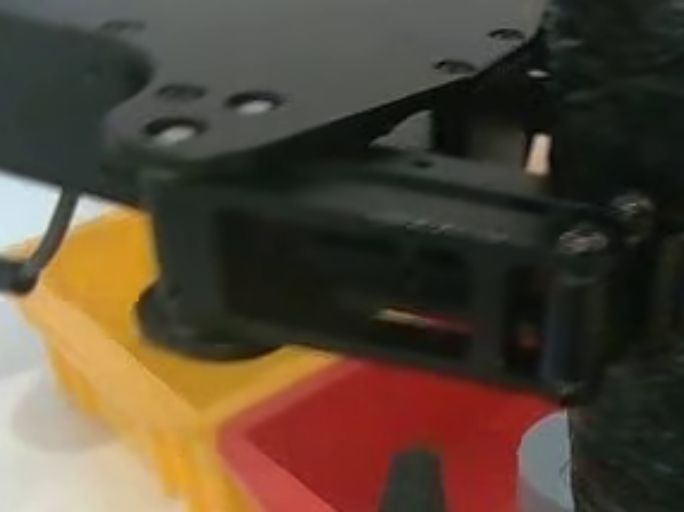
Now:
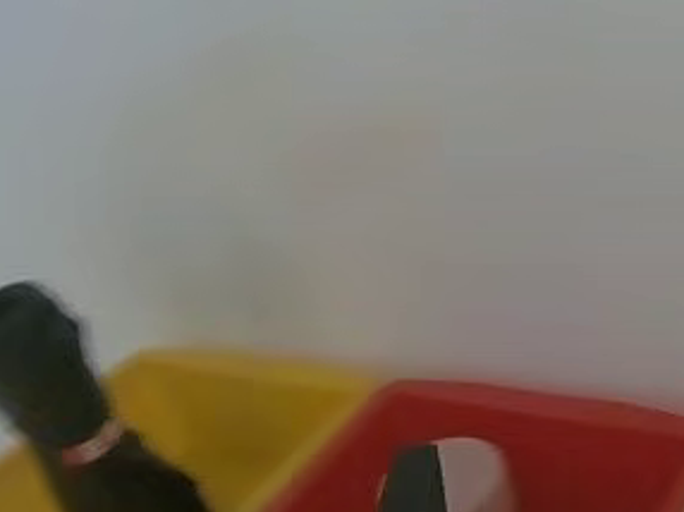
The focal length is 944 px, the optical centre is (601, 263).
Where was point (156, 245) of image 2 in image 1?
hidden
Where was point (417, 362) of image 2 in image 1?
hidden
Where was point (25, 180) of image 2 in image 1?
out of view
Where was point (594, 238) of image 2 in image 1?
out of view
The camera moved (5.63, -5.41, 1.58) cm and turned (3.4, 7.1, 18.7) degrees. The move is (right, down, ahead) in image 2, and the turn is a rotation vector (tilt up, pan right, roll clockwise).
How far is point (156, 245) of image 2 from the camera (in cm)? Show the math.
Match in image 1: hidden, so can't triangulate
Depth by eye ~ 53.4 cm
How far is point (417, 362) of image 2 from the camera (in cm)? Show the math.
Match in image 1: hidden, so can't triangulate
Depth by eye ~ 49.7 cm
